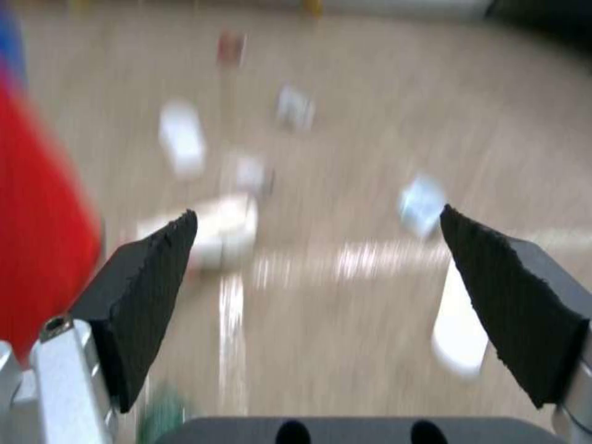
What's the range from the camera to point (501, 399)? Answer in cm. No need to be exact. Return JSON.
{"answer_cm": 45}
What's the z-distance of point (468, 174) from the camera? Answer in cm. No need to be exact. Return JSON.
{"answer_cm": 82}
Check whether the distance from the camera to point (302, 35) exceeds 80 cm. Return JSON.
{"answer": true}
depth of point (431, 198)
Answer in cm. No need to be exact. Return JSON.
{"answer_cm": 72}
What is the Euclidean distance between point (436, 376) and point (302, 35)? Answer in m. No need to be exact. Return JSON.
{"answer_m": 1.23}
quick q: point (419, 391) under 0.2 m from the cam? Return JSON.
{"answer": false}
